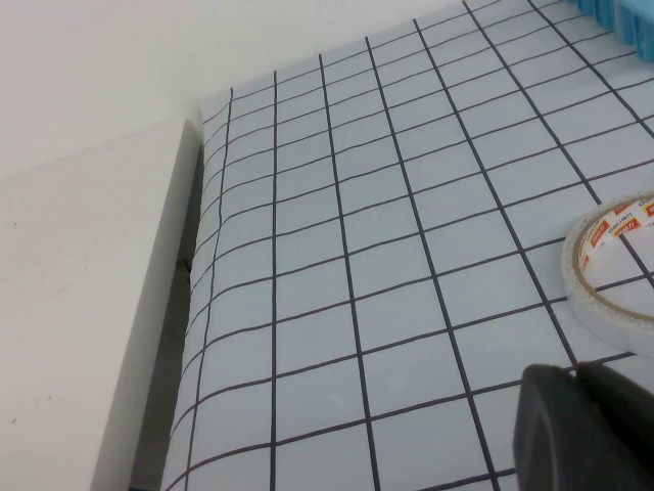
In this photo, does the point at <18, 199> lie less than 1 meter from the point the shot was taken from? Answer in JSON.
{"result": true}

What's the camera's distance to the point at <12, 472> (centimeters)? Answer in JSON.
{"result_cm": 33.3}

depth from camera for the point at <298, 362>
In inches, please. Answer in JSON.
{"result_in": 12.7}

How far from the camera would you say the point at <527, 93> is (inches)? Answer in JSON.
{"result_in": 17.6}

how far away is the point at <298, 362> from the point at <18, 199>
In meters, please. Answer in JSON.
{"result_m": 0.411}

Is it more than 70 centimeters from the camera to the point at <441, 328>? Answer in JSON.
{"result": false}

